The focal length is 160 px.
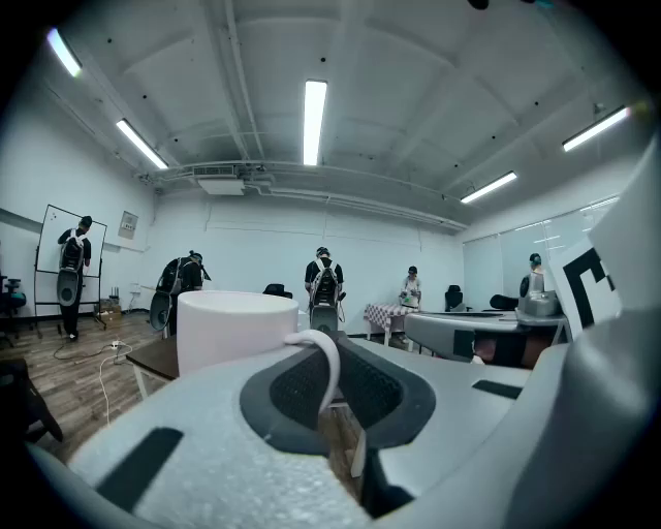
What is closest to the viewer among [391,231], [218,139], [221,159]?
[218,139]

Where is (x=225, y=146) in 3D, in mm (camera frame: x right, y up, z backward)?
(-1857, 2054, -2044)

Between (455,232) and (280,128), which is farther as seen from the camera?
(455,232)

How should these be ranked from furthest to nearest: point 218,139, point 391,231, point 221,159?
point 391,231, point 221,159, point 218,139

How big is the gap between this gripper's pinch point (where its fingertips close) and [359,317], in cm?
323.8

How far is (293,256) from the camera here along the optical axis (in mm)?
3002

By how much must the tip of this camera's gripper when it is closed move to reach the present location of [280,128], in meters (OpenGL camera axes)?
(-0.815, 2.183, -1.843)

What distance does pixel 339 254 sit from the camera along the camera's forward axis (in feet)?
10.395

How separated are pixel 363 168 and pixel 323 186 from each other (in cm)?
100.8

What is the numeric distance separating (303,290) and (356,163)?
288.6 centimetres

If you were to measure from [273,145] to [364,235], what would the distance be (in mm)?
2511

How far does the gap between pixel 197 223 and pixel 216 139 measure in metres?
1.742

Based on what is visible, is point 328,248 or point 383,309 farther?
point 328,248

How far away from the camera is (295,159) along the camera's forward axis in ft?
8.839

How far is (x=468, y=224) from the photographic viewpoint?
3457 millimetres

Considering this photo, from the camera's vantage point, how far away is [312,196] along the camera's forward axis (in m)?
2.766

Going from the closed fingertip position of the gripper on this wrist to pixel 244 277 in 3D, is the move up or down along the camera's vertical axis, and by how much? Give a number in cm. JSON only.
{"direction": "down", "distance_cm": 23.1}

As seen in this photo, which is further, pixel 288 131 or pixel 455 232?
pixel 455 232

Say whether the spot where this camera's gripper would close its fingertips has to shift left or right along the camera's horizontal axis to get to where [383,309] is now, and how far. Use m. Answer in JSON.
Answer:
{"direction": "right", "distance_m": 0.828}

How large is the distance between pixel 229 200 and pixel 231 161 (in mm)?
1148

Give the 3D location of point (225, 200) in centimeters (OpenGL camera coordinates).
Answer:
(-227.1, 133.2, -284.9)

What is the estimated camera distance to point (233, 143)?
6.627ft

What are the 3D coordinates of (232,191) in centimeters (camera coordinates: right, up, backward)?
(-193.7, 140.3, -261.6)

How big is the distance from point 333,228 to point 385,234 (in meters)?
1.224

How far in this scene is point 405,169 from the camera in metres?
3.010

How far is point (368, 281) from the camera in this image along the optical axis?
321.7 cm

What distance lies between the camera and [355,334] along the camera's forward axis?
3.052 m
